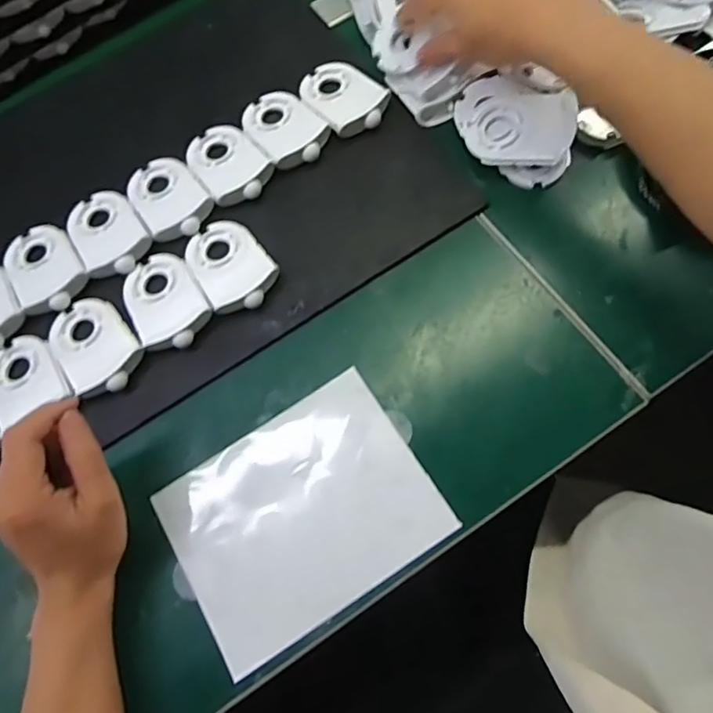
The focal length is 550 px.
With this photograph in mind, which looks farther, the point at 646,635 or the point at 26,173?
the point at 26,173

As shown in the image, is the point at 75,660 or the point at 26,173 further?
the point at 26,173

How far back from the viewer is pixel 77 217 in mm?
473

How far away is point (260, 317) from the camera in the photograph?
428mm

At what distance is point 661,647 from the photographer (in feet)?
0.850

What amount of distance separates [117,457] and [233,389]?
0.094 m

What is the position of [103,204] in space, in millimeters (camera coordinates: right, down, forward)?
(-220, -132, 475)

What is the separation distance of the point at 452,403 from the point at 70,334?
305mm

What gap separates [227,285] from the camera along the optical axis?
0.431 metres

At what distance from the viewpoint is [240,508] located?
0.381m

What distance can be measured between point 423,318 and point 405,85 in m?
0.222

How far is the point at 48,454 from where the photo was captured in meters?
0.317

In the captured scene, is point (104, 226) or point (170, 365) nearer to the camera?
point (170, 365)

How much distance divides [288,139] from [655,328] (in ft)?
1.093

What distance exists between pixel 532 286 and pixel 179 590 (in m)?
0.335

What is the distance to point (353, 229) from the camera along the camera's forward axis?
0.445 m

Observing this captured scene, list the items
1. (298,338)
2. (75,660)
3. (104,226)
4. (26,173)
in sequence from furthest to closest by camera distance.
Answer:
(26,173) → (104,226) → (298,338) → (75,660)

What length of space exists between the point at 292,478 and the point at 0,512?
17.5cm

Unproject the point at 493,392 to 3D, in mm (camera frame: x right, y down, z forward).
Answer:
(98, 26, 393)

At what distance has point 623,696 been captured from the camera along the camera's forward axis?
238 mm

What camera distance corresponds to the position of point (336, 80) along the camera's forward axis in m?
0.493

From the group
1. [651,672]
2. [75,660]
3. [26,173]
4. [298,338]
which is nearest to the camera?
[651,672]

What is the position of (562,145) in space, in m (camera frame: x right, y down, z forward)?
(0.158, -0.161, 0.418)
